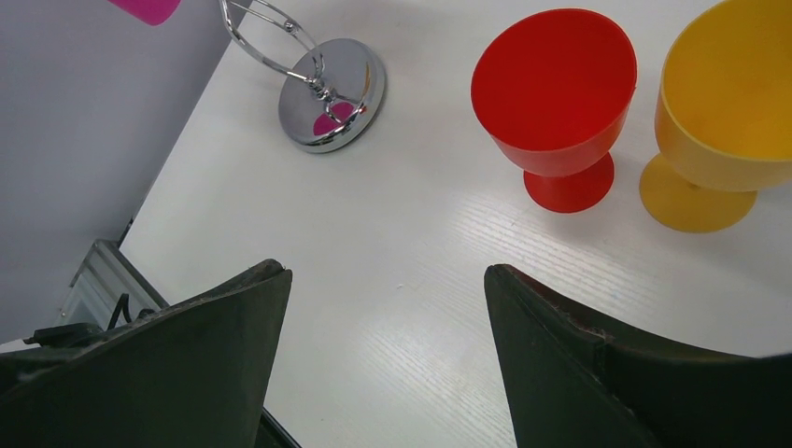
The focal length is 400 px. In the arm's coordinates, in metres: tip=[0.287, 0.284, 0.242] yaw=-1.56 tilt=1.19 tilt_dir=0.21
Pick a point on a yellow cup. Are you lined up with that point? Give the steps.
Yellow cup: at (724, 103)
Where the gripper would land if lowered straight down: (510, 308)
Offset right in the image ≈ 0.149 m
Offset up in the image ≈ 0.107 m
Image right, in the arm's axes = (cos(yaw), sin(yaw)) = (cos(-1.56), sin(-1.56)) = (0.011, -1.000)
Image up, in the arm's axes = (-sin(yaw), cos(yaw)) = (1.000, 0.011)
Move = offset right * image right + offset up * image up = 0.149 * (0.011, -1.000) + 0.107 * (1.000, 0.011) = (0.109, -0.148) m
New position = tip + move = (0.287, 0.284) + (0.109, -0.148) = (0.396, 0.136) m
Length of the move = sqrt(0.109^2 + (-0.148)^2) = 0.184 m
Lined up (within 0.02 m)? 0.184 >= 0.02, so no
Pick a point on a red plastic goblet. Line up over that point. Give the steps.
Red plastic goblet: at (557, 69)
Where the gripper would land if lowered straight down: (510, 308)
Offset right in the image ≈ 0.063 m
Offset up in the image ≈ 0.134 m
Image right, in the arm's axes = (cos(yaw), sin(yaw)) = (cos(-1.56), sin(-1.56)) = (0.011, -1.000)
Image up, in the arm's axes = (-sin(yaw), cos(yaw)) = (1.000, 0.011)
Move = offset right * image right + offset up * image up = 0.063 * (0.011, -1.000) + 0.134 * (1.000, 0.011) = (0.135, -0.062) m
New position = tip + move = (0.287, 0.284) + (0.135, -0.062) = (0.422, 0.222) m
Length of the move = sqrt(0.135^2 + (-0.062)^2) = 0.149 m
Lined up already (within 0.02 m)? 0.149 >= 0.02, so no
